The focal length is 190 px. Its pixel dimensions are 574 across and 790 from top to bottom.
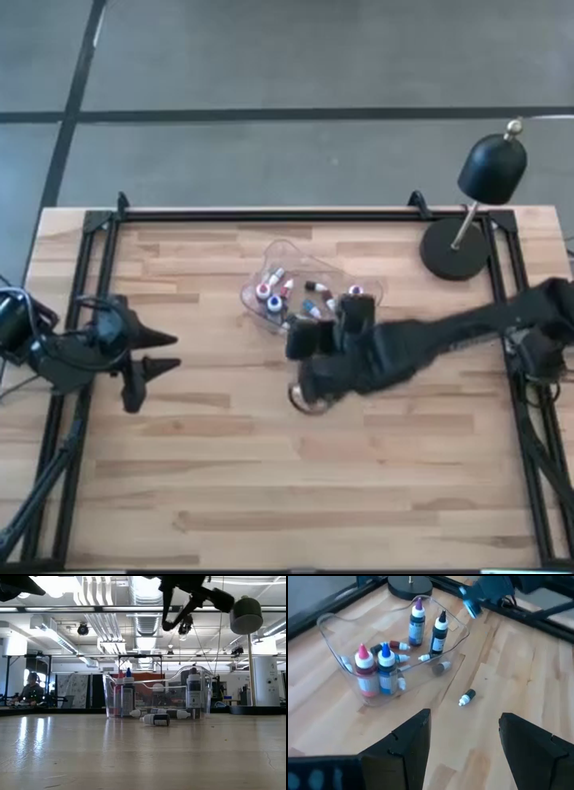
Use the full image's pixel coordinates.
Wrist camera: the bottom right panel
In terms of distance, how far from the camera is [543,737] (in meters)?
0.069

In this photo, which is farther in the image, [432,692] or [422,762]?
[432,692]

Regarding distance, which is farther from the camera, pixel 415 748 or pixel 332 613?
pixel 332 613

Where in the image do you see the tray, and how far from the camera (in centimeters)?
(328,629), 49.8 centimeters

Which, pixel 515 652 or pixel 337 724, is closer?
pixel 337 724

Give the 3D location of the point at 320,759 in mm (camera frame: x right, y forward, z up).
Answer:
(-20, 37, -14)

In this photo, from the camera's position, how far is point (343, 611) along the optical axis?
0.550 m

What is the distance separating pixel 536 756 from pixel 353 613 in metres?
0.589

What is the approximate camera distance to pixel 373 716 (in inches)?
14.63

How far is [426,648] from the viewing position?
507 millimetres

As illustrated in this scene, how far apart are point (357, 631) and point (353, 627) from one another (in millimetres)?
19

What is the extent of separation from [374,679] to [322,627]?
0.256 metres

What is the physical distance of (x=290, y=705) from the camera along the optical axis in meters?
0.366

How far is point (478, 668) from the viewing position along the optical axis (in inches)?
19.16

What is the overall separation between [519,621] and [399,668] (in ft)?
1.556

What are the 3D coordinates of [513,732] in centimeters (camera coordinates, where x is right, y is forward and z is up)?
(3.8, 8.5, -2.3)

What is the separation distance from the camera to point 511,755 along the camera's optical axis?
3.45 inches

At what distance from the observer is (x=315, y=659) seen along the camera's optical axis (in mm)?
437
